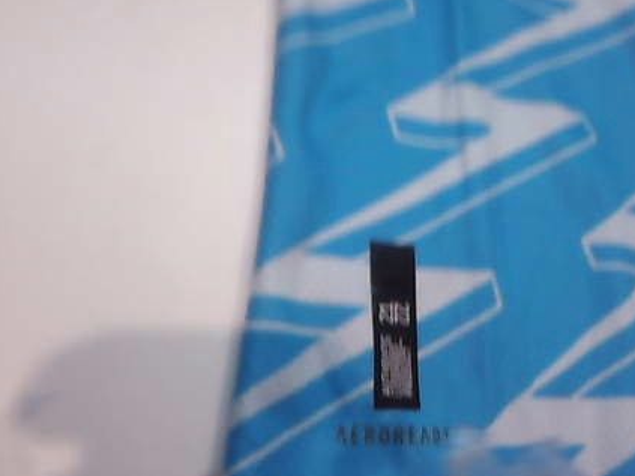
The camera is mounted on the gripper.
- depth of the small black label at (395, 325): 0.214 meters
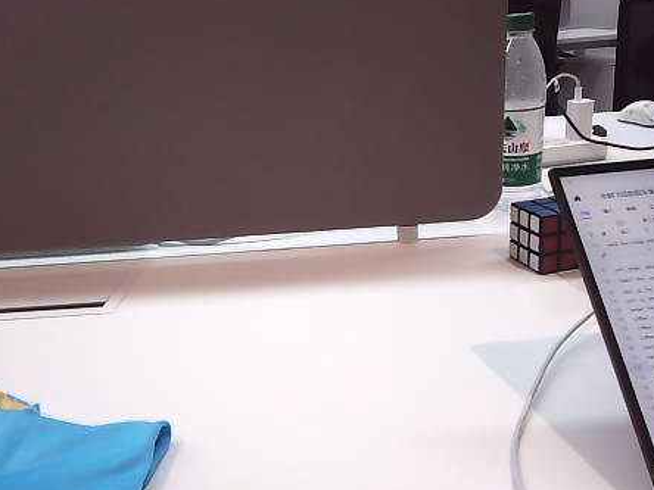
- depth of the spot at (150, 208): 0.734 meters
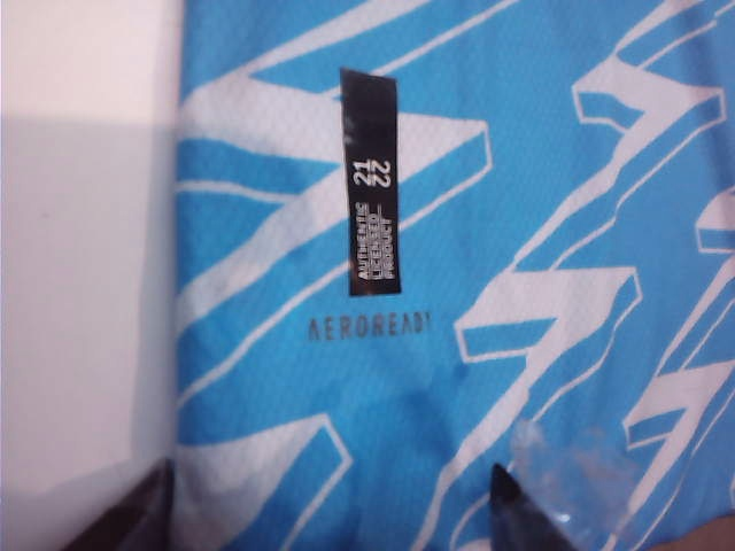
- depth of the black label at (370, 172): 0.127 meters
